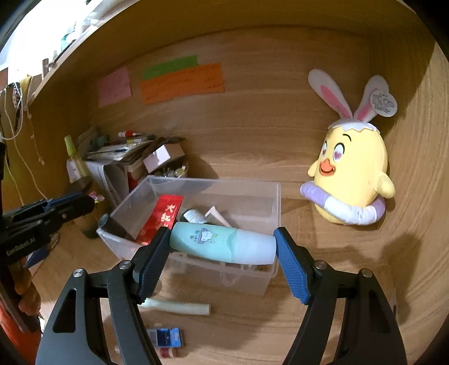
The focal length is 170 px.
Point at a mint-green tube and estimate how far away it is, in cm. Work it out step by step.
Position in the image: (208, 241)
Edge pixels: (220, 261), (226, 226)
Size in pixels = √((226 - 220)² + (261 - 226)²) = 36 px
True size ≈ 2.3 cm
Depth = focal length × true size / size in pixels = 170 × 2.3 / 36 = 10.9 cm
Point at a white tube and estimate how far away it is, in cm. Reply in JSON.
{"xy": [165, 306], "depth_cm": 17.6}
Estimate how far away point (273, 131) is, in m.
0.337
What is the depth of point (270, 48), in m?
0.240
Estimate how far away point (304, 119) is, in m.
0.303
